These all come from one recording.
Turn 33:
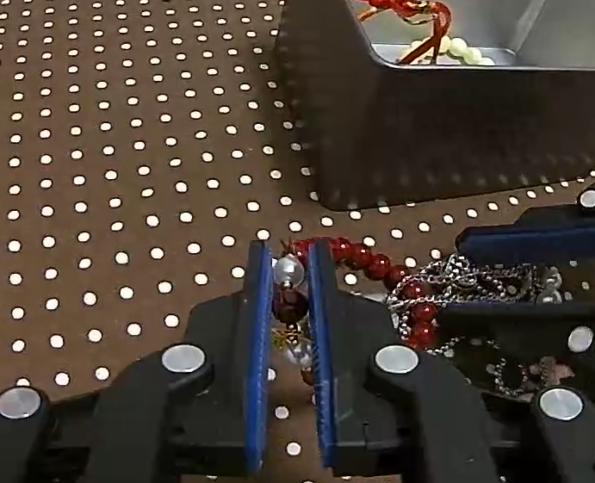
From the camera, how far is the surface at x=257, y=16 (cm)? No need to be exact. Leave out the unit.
24
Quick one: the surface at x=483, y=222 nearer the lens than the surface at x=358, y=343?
No.
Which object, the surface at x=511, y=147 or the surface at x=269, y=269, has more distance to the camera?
surface at x=511, y=147
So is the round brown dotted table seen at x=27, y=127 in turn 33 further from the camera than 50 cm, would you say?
No.
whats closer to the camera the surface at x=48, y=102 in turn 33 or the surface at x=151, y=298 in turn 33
surface at x=151, y=298 in turn 33
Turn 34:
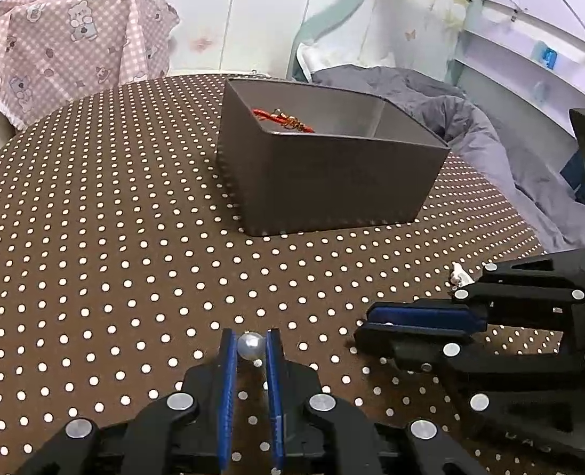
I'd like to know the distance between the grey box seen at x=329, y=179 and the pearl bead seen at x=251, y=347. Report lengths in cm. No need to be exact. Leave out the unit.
10
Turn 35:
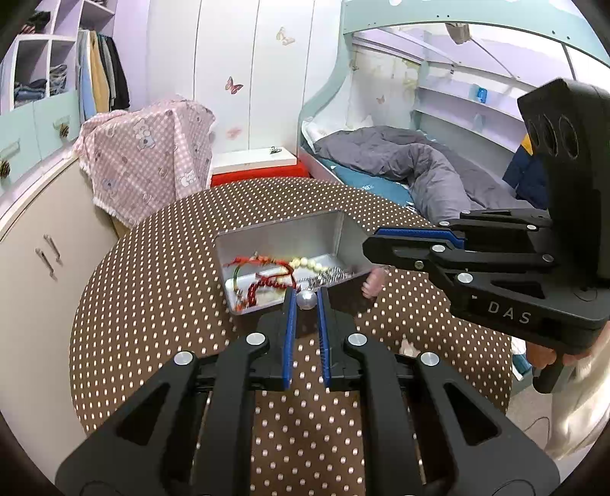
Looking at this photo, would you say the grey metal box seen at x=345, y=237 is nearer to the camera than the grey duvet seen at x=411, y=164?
Yes.
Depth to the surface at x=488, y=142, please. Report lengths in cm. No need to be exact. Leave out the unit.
124
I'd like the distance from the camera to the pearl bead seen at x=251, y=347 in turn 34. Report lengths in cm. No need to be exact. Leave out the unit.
12
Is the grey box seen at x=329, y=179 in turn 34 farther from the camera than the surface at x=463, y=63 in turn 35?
No.
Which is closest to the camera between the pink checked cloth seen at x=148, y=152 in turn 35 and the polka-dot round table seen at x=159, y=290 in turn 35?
polka-dot round table
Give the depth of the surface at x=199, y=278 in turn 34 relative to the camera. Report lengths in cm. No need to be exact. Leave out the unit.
16
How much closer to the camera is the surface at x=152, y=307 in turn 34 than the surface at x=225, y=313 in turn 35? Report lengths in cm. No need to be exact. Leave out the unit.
8
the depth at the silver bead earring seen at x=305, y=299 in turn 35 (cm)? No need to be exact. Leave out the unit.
13
